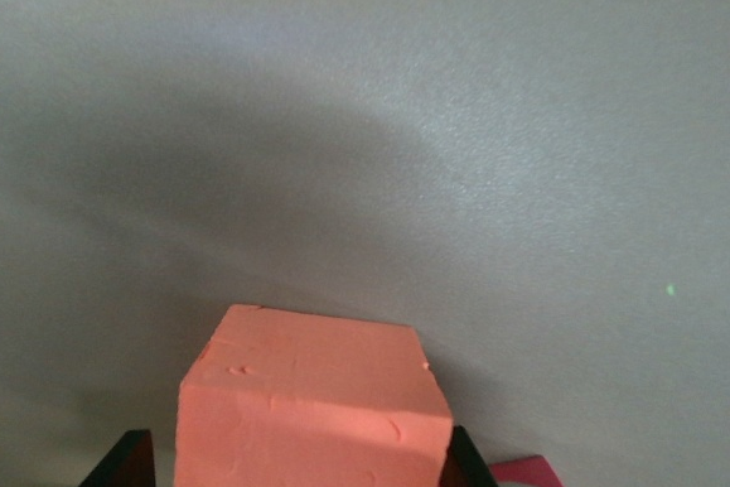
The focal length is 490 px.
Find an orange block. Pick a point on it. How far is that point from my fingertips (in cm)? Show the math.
Where the fingertips would meet: pixel (297, 434), depth ≈ 16.4 cm
Orange block: pixel (317, 419), depth ≈ 10.4 cm
Forward = object depth - fingertip depth = 10.4 - 16.4 = -6.0 cm
Right of the fingertips ≈ 0.8 cm
Down from the fingertips ≈ -2.5 cm
Straight-line distance = √(forward² + right² + down²) = √((-6.0)² + 0.8² + (-2.5)²) = 6.5 cm
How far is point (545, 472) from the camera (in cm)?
16.7
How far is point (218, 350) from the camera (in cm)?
12.3
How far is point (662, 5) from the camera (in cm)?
13.9
